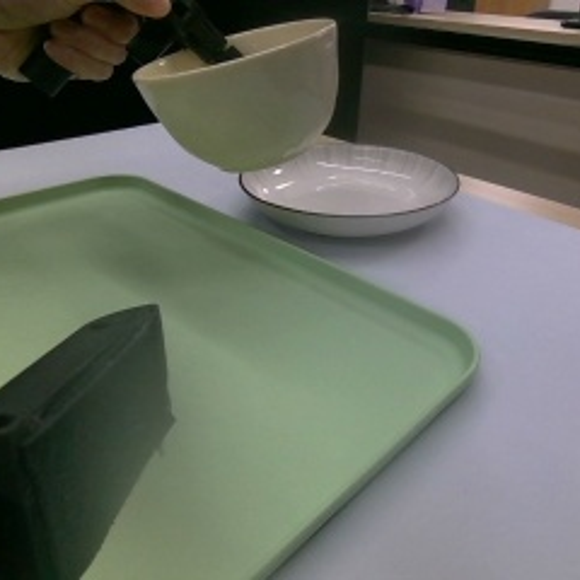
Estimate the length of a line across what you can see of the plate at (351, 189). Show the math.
True size: about 17.4 cm
Edges: (245, 189), (457, 189)
Size in the image = 457 - 245 = 212 px
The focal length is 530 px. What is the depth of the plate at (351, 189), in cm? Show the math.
Distance from the camera = focal length * true size / size in the image = 530 * 17.4 / 212 = 43.5 cm
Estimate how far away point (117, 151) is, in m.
0.56
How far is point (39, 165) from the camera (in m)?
0.51
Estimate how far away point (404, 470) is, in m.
0.22
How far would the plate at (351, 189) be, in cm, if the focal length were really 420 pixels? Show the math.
Distance from the camera = focal length * true size / size in the image = 420 * 17.4 / 212 = 34.5 cm
